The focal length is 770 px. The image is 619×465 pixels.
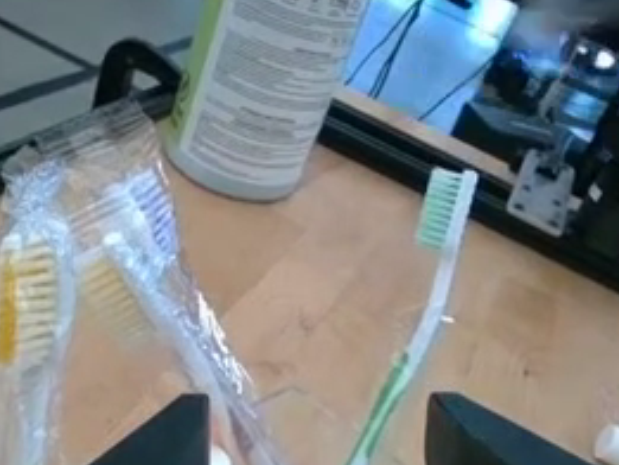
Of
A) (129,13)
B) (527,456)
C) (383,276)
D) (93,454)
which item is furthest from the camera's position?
(129,13)

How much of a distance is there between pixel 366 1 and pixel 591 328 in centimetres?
29.2

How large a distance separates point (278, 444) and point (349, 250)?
213 millimetres

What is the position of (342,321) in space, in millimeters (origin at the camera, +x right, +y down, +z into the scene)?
(20, 56, 478)

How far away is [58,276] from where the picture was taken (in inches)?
6.22

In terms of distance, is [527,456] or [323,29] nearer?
[527,456]

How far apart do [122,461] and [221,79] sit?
463mm

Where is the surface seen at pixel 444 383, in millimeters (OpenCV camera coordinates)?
(80, 90, 462)

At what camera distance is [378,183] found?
0.674 m

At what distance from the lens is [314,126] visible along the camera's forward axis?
559 mm

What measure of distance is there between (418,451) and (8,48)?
8.866 feet

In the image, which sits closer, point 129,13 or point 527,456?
point 527,456

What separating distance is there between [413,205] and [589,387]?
21.5 centimetres

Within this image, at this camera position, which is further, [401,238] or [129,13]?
[129,13]

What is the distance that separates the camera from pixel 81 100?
2.561 meters

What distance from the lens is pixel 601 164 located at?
67.1 centimetres

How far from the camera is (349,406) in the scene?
0.412 meters

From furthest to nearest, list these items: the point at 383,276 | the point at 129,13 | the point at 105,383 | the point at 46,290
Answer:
1. the point at 129,13
2. the point at 383,276
3. the point at 105,383
4. the point at 46,290

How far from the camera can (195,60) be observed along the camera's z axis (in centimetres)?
54.0

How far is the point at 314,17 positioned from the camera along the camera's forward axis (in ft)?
1.632

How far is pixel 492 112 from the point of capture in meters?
3.285

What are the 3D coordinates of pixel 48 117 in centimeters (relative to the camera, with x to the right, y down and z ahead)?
(-82.4, -36.2, 238.5)

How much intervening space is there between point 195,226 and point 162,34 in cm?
305.1
